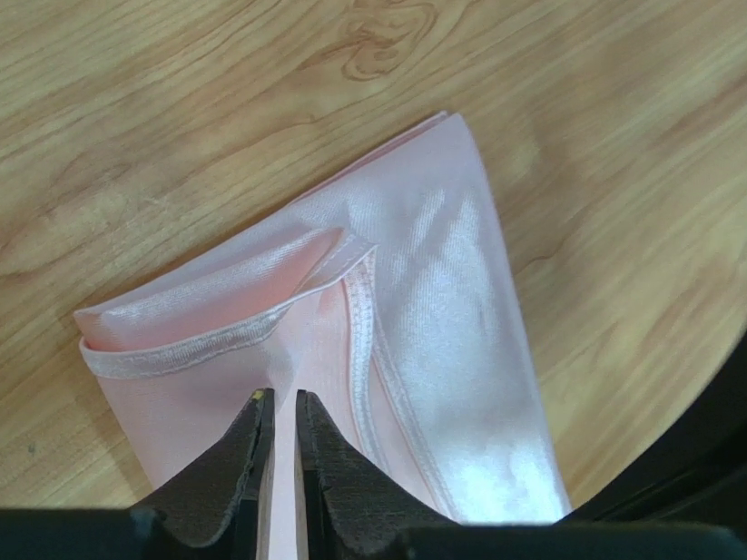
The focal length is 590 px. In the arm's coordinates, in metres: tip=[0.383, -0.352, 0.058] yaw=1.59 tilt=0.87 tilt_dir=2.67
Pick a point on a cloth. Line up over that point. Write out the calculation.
Cloth: at (349, 305)
Going straight down, the gripper lands at: (221, 376)
Error right in the picture ≈ 0.049 m
Error up in the picture ≈ 0.021 m
Picture right, in the arm's axes = (cos(yaw), sin(yaw)) = (cos(1.59), sin(1.59)) = (-0.019, 1.000)
Picture up, in the arm's axes = (-sin(yaw), cos(yaw)) = (-1.000, -0.019)
Move = error right * picture right + error up * picture up = 0.049 * (-0.019, 1.000) + 0.021 * (-1.000, -0.019) = (-0.022, 0.049) m
New position = tip + move = (0.383, -0.352) + (-0.022, 0.049) = (0.361, -0.303) m
Length of the move = sqrt((-0.022)^2 + 0.049^2) = 0.054 m
Lined up before moving (within 0.02 m)? 0.054 >= 0.02, so no
